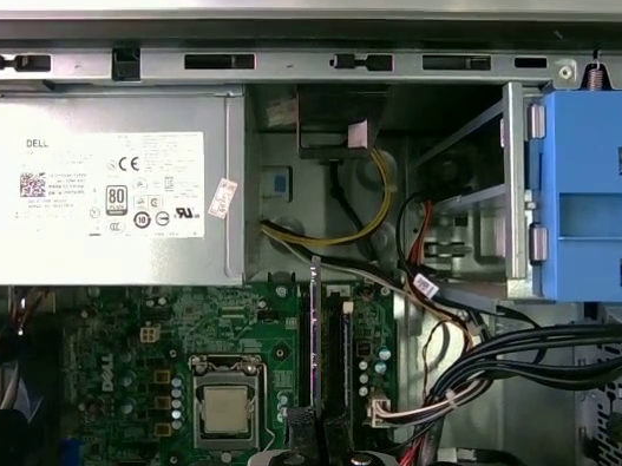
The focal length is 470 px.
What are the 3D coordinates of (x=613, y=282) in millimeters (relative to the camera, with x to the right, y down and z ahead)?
(114, 19, 180)

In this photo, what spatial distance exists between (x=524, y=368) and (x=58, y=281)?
0.23 meters

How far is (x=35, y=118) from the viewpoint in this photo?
7.22 inches

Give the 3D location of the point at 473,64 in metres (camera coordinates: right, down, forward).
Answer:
(0.063, -0.066, 0.186)

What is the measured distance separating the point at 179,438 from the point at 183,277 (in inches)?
7.32

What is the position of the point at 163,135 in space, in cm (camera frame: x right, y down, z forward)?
(-5.9, -3.9, 18.6)

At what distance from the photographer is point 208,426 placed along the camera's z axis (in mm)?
315

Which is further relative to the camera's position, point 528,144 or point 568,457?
point 568,457

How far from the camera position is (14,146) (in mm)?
183

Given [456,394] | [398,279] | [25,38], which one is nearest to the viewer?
[25,38]

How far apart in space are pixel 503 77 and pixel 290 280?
0.648 ft

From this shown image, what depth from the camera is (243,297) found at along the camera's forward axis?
0.33m

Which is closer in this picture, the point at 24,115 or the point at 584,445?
the point at 24,115

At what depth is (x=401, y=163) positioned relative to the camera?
1.113 feet

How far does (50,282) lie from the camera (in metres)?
0.18

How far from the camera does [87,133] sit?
7.25 inches

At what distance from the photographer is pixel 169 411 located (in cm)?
31.8

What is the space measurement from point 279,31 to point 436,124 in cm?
15.0

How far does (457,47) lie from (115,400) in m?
0.30

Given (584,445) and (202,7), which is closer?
(202,7)

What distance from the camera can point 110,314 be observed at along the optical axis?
0.32m

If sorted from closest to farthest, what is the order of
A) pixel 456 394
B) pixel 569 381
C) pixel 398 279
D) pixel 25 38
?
pixel 25 38
pixel 569 381
pixel 456 394
pixel 398 279

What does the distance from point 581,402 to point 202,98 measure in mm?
346
